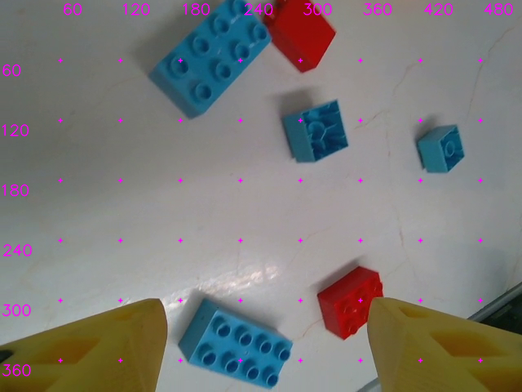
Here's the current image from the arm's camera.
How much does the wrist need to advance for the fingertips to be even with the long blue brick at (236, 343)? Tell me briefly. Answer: 5.9 centimeters along the approach axis.
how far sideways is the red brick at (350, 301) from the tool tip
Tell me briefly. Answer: Best guess: 6.2 centimeters right.
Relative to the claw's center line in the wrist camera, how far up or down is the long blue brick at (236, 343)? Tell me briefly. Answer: Estimate: 8.4 centimeters down.
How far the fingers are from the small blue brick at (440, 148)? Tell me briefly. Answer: Something like 23.9 centimeters.
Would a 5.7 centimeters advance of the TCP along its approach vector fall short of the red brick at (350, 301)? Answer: Yes
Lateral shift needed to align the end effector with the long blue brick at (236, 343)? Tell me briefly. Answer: About 1.6 centimeters left.
